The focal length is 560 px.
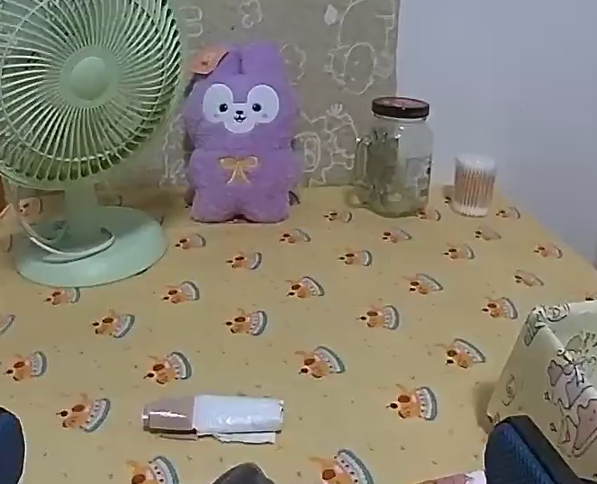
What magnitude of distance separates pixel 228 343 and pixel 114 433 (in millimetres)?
131

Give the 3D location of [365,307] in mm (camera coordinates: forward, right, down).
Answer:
(504, 61, 59)

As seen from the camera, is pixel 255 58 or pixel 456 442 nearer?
pixel 456 442

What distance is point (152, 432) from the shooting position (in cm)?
35.1

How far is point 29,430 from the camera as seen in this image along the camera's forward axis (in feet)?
1.113

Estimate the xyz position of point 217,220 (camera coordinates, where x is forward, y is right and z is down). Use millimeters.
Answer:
(663, -97, -25)

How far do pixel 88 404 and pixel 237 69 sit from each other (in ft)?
1.447

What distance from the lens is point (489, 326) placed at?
475 millimetres

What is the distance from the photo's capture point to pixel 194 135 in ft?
2.154

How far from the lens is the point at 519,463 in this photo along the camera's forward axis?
0.090m

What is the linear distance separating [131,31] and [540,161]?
0.662 metres

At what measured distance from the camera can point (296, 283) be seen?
21.18 inches

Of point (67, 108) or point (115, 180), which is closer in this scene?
point (67, 108)

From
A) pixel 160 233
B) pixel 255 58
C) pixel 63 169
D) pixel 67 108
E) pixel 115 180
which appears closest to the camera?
pixel 67 108

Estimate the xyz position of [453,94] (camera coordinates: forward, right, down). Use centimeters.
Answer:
(75.7, 22.4, -21.0)

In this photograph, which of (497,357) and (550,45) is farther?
(550,45)

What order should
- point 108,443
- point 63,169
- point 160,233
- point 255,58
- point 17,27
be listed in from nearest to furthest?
point 108,443 < point 17,27 < point 63,169 < point 160,233 < point 255,58

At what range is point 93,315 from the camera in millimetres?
477

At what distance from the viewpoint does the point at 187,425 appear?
343mm

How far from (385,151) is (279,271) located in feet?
0.713

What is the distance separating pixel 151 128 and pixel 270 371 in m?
0.252

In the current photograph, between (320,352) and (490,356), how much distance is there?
0.143 metres

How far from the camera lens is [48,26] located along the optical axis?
1.253 ft
